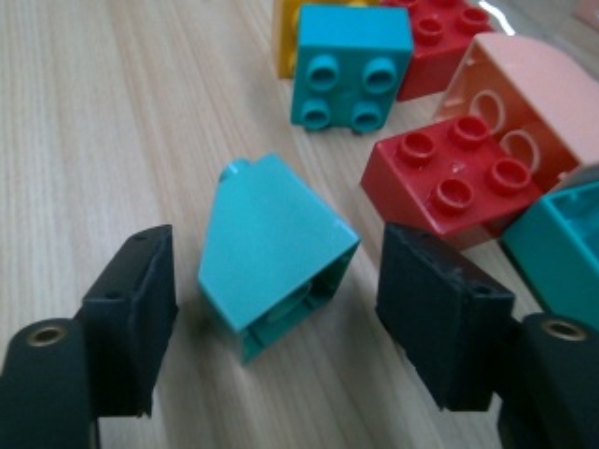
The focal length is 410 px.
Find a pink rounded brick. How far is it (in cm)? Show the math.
Location: (551, 105)
Endpoints: (517, 157), (575, 66)
Span in the image = √((575 - 517)² + (157 - 66)²) = 108 px
Real span ≈ 2.7 cm
Depth = focal length · real span / span in the image = 410 · 2.7 / 108 = 10.2 cm
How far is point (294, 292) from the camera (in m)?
0.078
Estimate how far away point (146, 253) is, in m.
0.078
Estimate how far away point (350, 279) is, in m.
0.110
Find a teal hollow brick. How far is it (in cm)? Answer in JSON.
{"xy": [598, 236], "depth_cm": 9.2}
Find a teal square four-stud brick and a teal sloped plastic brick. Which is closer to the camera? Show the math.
Teal square four-stud brick: at (349, 64), depth ≈ 11.5 cm
Teal sloped plastic brick: at (274, 249), depth ≈ 8.1 cm
Compare the depths: 8.1 < 11.5
Closer to the camera: teal sloped plastic brick
